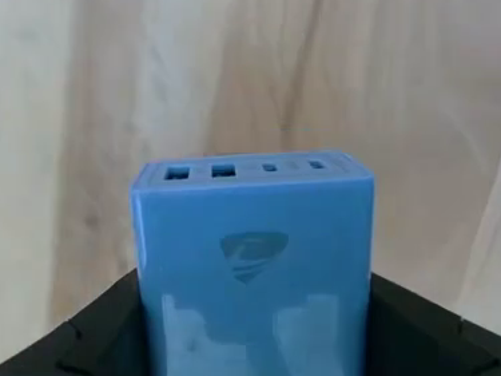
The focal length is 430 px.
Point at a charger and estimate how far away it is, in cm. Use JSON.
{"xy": [254, 220], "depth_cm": 7.9}
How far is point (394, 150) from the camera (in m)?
0.133
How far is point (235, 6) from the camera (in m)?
0.125
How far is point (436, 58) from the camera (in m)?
0.126
